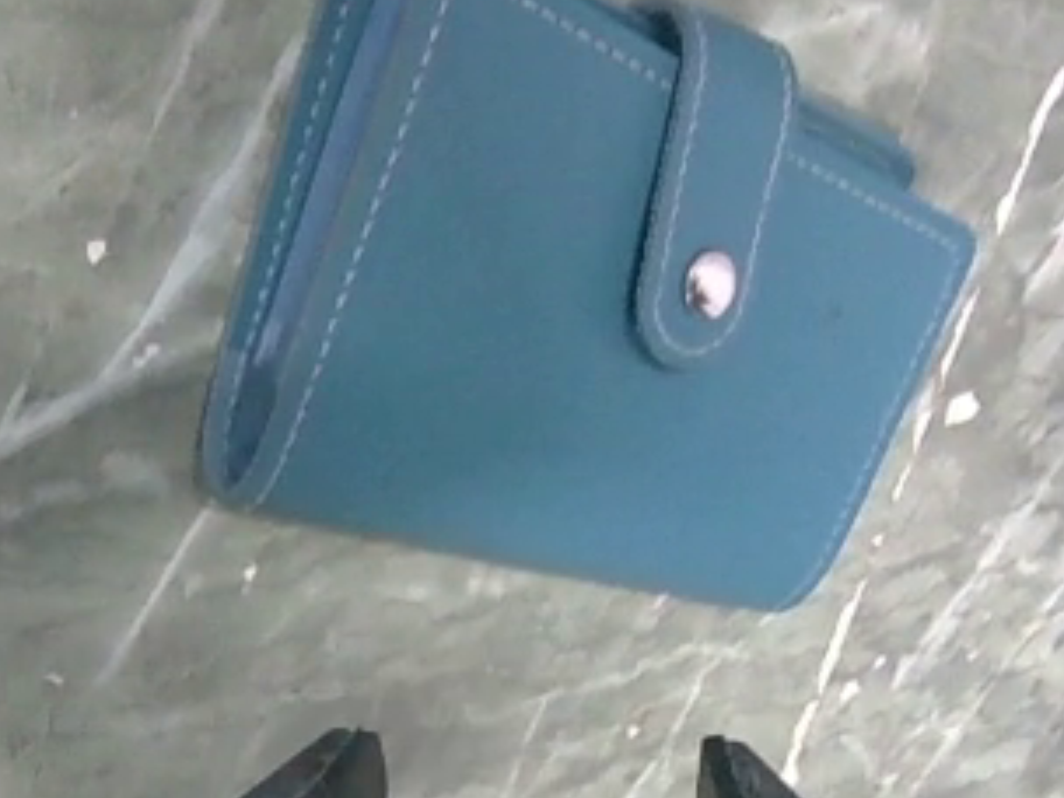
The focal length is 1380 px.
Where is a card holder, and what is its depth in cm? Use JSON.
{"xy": [600, 306], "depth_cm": 18.6}
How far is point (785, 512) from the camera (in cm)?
22.1
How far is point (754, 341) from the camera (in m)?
0.20
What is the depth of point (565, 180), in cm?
17.6
